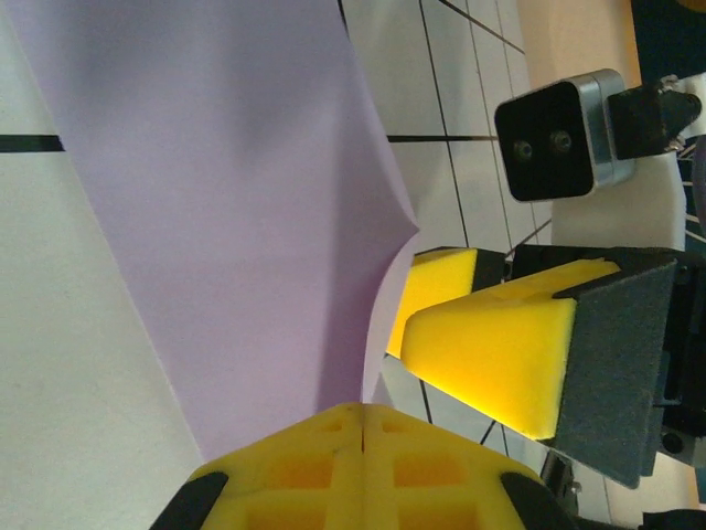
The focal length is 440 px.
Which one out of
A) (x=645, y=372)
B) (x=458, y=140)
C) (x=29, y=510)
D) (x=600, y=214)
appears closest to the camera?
(x=29, y=510)

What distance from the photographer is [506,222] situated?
0.39 metres

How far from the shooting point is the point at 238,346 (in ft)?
0.45

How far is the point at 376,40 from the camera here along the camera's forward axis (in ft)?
0.76

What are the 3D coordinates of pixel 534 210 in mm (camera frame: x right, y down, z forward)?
(198, -62, 470)

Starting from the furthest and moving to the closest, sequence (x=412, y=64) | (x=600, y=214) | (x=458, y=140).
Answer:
1. (x=458, y=140)
2. (x=412, y=64)
3. (x=600, y=214)

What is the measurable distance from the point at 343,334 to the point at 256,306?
41 millimetres

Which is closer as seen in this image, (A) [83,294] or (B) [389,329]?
(A) [83,294]

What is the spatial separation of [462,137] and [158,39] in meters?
0.24

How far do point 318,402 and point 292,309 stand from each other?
1.44 inches

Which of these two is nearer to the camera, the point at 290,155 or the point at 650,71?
the point at 290,155

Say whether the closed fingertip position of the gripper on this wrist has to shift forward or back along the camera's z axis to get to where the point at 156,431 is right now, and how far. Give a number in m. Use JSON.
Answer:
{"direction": "forward", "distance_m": 0.020}

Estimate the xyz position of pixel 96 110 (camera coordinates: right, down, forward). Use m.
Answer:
(-0.065, -0.040, 0.110)

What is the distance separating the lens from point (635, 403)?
111 millimetres

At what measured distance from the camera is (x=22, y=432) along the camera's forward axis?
9.1 cm

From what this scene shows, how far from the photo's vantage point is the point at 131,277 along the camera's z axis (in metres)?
0.11

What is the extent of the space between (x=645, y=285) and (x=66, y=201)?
0.14 meters

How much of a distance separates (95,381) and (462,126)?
291 mm

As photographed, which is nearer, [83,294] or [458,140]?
[83,294]

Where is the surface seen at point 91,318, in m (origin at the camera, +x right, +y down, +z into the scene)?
(-0.063, 0.012, 0.104)

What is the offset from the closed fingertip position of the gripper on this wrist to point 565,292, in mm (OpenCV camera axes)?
(50, -28, 11)

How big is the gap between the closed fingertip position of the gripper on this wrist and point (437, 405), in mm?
162

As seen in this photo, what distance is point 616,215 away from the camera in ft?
0.52

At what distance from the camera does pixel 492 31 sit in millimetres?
415

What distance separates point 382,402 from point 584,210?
0.12m

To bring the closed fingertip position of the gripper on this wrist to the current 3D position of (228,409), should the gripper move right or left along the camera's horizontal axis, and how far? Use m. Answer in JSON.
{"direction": "left", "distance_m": 0.039}

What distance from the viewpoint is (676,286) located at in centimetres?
12.8
